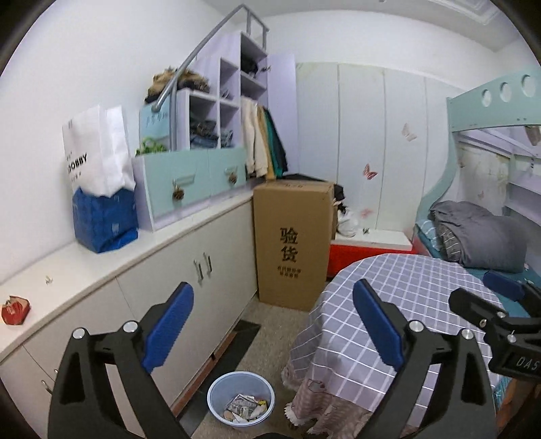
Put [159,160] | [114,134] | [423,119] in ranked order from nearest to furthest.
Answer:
1. [114,134]
2. [159,160]
3. [423,119]

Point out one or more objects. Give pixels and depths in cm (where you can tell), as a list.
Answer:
- long white cabinet (189, 280)
- crumpled red wrapper (14, 310)
- light blue trash bin (241, 399): 67.0 cm
- tall cardboard box (290, 246): 122.0 cm
- checked purple cloth (399, 304)
- bunk bed (489, 108)

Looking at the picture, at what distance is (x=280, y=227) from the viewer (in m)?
1.198

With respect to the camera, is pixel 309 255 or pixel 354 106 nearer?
pixel 309 255

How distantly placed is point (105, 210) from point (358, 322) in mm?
773

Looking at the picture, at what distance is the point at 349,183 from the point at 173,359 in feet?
5.617

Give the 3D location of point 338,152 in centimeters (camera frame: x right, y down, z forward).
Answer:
(55.5, -60.7, 159.1)

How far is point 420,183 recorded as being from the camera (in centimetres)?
141.8

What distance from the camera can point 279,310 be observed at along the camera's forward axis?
1.361 meters

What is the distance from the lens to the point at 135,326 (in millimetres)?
65

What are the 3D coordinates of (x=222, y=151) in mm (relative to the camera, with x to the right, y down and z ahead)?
(-260, -393, 1028)

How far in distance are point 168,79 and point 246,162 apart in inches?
27.83

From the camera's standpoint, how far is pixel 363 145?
150.1 centimetres

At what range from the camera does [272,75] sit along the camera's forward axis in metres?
1.443

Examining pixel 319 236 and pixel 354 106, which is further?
pixel 354 106

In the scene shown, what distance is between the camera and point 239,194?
4.153 feet

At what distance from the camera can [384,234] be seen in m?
1.574

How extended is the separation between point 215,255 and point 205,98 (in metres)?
0.785
